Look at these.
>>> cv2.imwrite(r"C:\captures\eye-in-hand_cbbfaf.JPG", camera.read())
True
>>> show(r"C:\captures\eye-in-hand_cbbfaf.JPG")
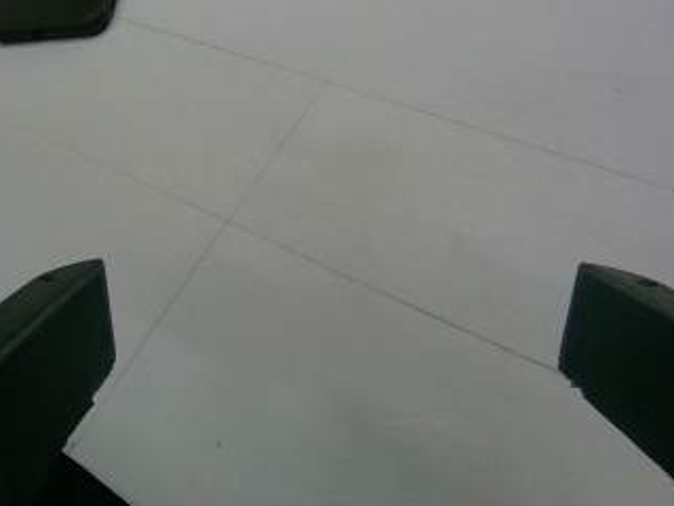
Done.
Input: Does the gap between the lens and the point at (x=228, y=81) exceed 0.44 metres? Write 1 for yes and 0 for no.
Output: 0
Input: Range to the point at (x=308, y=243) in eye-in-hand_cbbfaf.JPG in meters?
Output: 0.195 metres
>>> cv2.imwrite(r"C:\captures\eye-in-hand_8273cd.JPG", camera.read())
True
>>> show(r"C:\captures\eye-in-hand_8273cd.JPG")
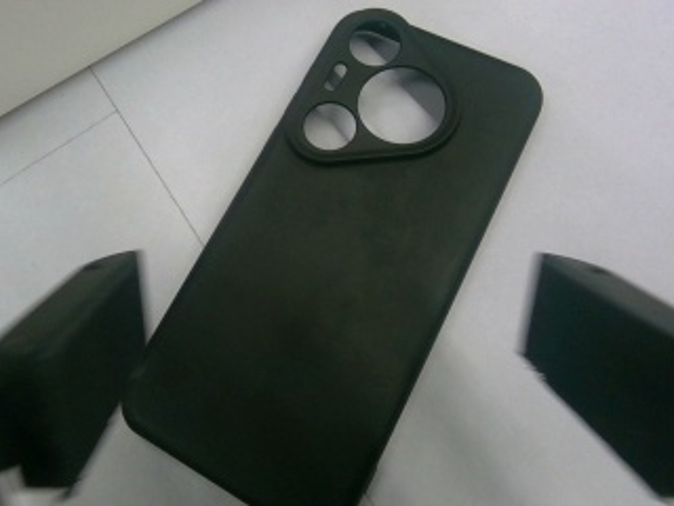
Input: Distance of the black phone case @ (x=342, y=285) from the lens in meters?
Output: 0.143 metres
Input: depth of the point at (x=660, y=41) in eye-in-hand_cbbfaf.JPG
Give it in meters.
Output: 0.237 metres
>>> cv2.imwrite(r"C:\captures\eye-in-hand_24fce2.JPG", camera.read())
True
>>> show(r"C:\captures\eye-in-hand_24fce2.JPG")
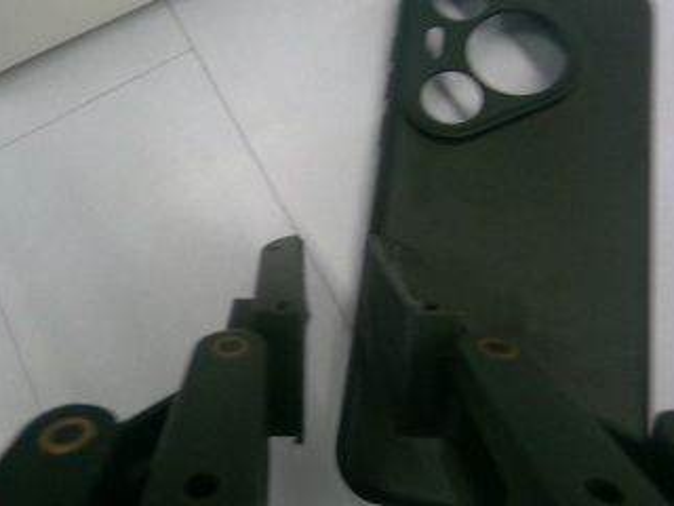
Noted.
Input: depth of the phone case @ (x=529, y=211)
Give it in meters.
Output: 0.139 metres
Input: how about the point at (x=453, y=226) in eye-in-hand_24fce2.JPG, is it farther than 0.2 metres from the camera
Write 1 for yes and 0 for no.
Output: 0
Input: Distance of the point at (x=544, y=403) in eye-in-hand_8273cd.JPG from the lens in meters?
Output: 0.146 metres
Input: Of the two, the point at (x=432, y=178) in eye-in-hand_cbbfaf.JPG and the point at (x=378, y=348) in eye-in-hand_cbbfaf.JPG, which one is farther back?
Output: The point at (x=432, y=178) in eye-in-hand_cbbfaf.JPG
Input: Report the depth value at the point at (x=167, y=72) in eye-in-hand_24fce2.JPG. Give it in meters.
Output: 0.152 metres
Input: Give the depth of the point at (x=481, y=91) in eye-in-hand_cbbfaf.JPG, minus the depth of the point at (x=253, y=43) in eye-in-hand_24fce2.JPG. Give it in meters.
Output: 0.073 metres
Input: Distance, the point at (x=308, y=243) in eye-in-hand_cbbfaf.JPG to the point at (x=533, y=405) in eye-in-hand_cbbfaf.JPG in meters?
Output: 0.102 metres
